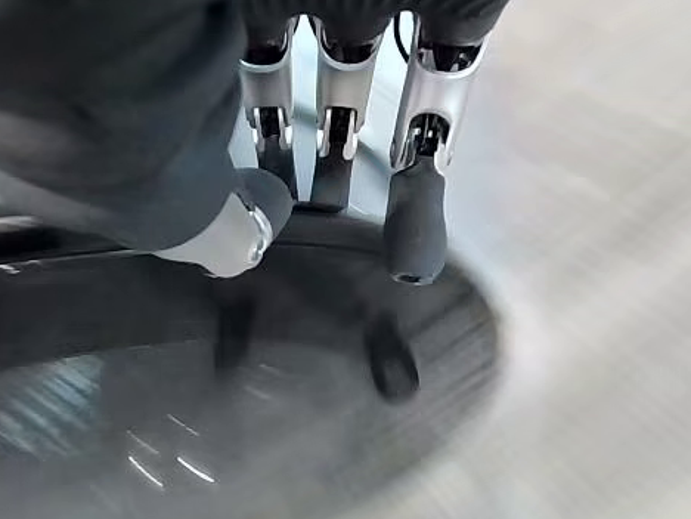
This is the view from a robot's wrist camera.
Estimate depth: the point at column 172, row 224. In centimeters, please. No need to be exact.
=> Approx. 8 cm
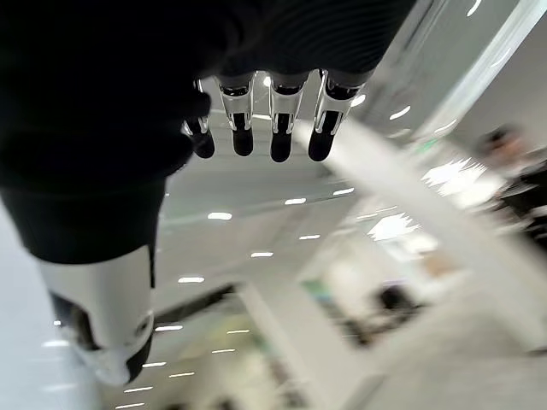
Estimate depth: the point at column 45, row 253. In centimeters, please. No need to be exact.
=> Approx. 7 cm
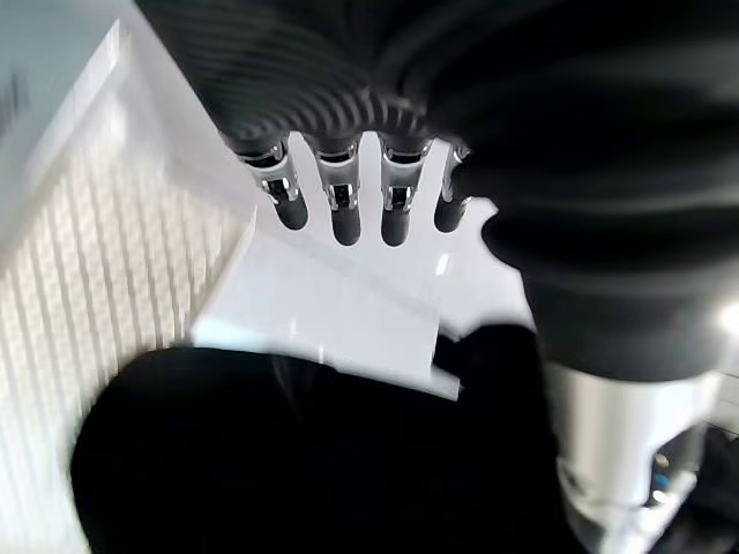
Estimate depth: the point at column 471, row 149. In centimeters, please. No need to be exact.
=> Approx. 7 cm
